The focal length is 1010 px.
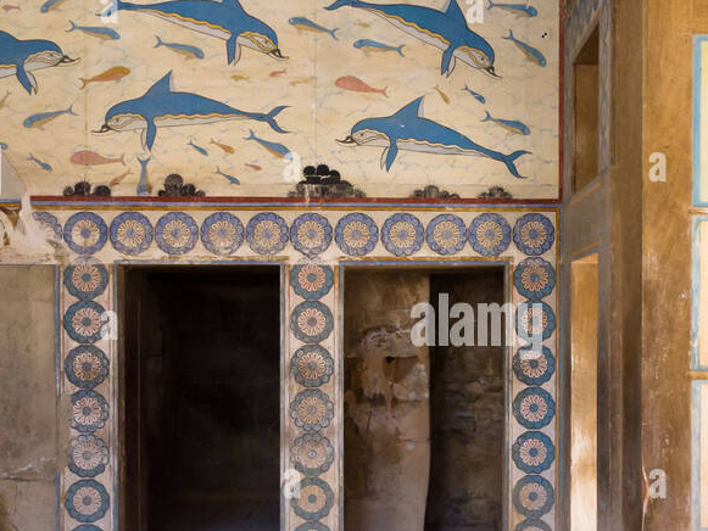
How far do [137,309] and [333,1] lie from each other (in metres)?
2.53

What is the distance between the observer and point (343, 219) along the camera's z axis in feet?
22.8

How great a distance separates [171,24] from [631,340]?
12.8ft

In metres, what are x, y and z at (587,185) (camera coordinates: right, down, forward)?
(1.42, -0.48, 6.09)

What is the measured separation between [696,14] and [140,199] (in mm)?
3822

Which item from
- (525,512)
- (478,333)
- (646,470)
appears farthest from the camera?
(478,333)

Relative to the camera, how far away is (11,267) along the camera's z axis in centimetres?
703

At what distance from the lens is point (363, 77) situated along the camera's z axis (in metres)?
7.02

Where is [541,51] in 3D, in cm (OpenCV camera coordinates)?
(129, -144, 697)

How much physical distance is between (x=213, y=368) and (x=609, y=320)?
5.88 meters

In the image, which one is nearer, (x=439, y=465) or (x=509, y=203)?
(x=509, y=203)

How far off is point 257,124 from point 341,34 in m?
0.83

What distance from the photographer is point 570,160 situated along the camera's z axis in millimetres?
6784

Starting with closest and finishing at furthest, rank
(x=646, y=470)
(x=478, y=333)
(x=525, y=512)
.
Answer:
(x=646, y=470) → (x=525, y=512) → (x=478, y=333)

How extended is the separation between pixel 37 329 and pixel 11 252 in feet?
1.73

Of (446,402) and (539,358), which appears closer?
(539,358)

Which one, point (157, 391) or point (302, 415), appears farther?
point (157, 391)

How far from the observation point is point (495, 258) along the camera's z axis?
6861mm

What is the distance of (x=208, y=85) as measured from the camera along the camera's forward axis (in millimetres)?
7071

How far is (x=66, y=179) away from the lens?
7055 millimetres

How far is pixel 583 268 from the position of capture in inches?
259

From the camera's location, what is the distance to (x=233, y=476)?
10.2m

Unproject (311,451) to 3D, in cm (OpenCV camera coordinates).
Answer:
(-28, 126, 681)
